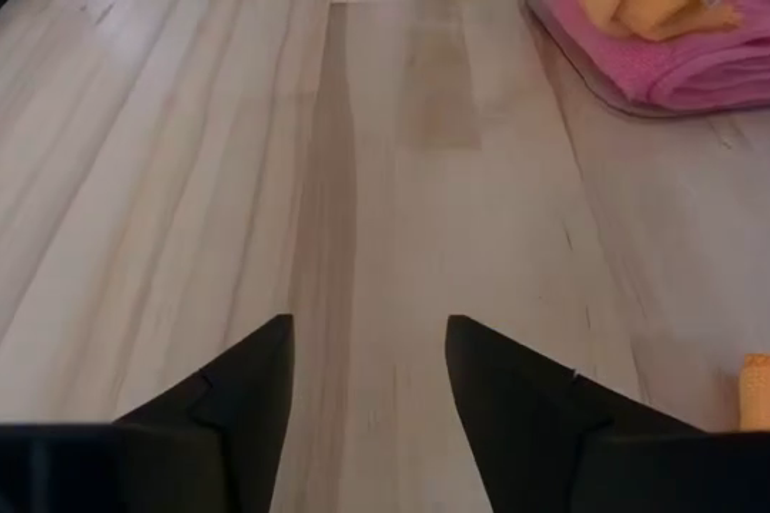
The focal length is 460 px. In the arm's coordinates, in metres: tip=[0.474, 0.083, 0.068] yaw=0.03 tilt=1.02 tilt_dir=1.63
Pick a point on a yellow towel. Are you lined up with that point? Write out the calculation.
Yellow towel: at (766, 369)
Where the gripper would land if lowered vertically: (377, 436)
Gap right in the picture ~ 0.134 m
Gap up in the picture ~ 0.015 m
Picture right, in the arm's axes = (cos(yaw), sin(yaw)) = (cos(0.03), sin(0.03)) = (1.000, 0.030)
Picture up, in the arm's axes = (-sin(yaw), cos(yaw)) = (-0.030, 1.000)
Move = gap right * picture right + gap up * picture up = 0.134 * (1.000, 0.030) + 0.015 * (-0.030, 1.000) = (0.134, 0.019) m
Target = tip + move = (0.474, 0.083) + (0.134, 0.019) = (0.608, 0.102) m
Distance to move = sqrt(0.134**2 + 0.019**2) = 0.135 m
Lined up (within 0.02 m)? 0.135 >= 0.02, so no
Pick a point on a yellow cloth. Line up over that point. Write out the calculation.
Yellow cloth: at (658, 20)
Where the gripper would land if lowered vertically: (377, 436)
Gap right in the picture ~ 0.150 m
Gap up in the picture ~ 0.182 m
Picture right, in the arm's axes = (cos(yaw), sin(yaw)) = (cos(0.03), sin(0.03)) = (1.000, 0.030)
Picture up, in the arm's axes = (-sin(yaw), cos(yaw)) = (-0.030, 1.000)
Move = gap right * picture right + gap up * picture up = 0.150 * (1.000, 0.030) + 0.182 * (-0.030, 1.000) = (0.145, 0.186) m
Target = tip + move = (0.474, 0.083) + (0.145, 0.186) = (0.619, 0.269) m
Distance to move = sqrt(0.145**2 + 0.186**2) = 0.236 m
Lined up before moving (within 0.02 m)? 0.236 >= 0.02, so no
